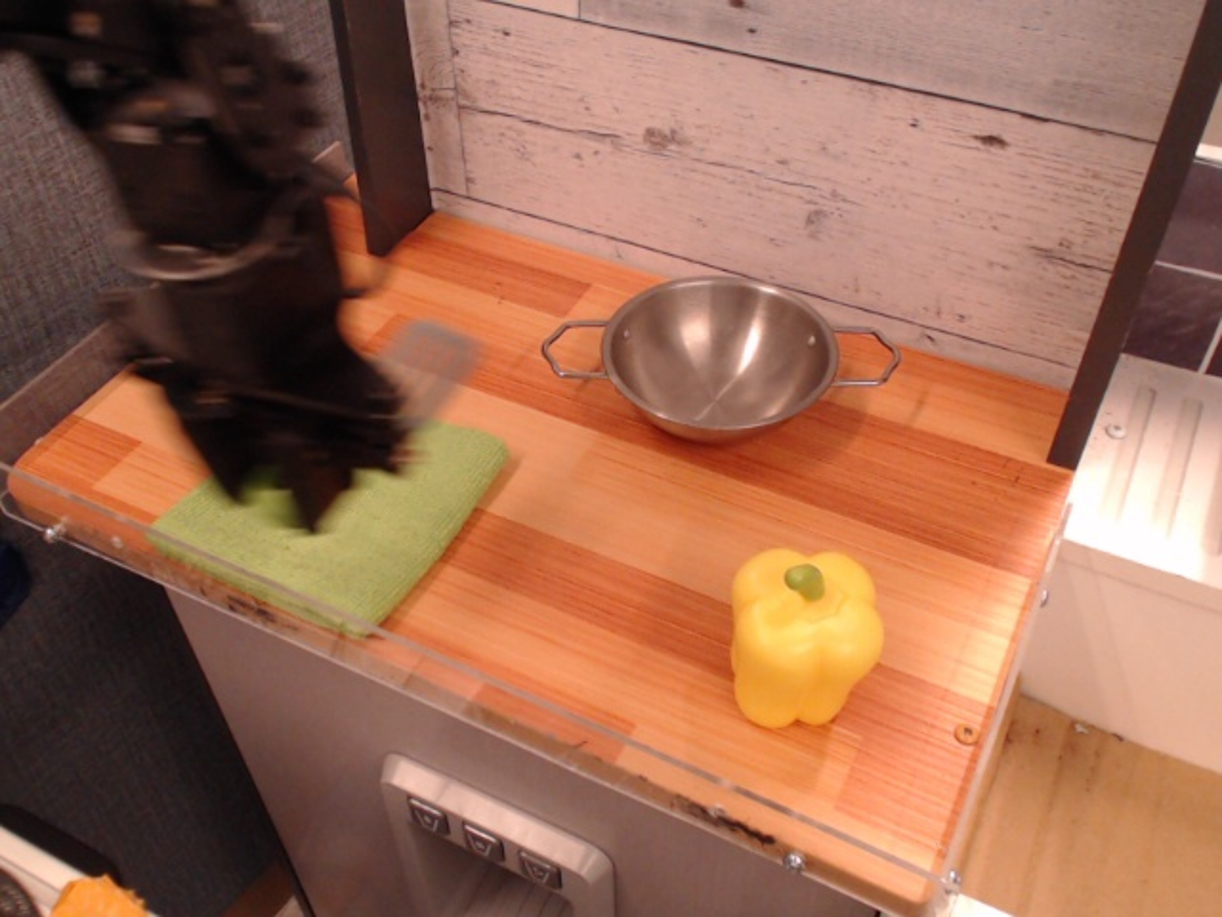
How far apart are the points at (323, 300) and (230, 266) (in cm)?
5.0
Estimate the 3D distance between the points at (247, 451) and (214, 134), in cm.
12.8
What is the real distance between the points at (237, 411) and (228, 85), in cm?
11.9
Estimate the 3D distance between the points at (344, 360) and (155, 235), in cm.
6.1
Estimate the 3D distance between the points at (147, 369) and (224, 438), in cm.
3.1
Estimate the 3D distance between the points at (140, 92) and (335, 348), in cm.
8.5
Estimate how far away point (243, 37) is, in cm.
26.1
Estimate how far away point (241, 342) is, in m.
0.31
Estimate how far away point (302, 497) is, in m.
0.35
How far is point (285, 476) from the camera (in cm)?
34.8
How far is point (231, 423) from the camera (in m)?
0.36
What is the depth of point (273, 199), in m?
0.30
